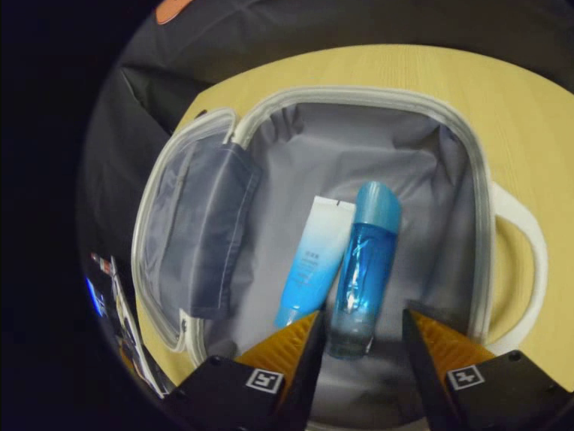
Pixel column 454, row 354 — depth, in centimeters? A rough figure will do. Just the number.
7
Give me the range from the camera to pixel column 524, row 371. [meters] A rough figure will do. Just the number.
0.04
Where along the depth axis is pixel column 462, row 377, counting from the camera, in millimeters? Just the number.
48
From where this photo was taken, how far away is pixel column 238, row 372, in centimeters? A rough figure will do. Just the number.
7
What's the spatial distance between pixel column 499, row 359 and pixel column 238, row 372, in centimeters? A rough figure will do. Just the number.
10
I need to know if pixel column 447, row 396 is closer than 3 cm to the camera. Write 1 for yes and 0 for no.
0
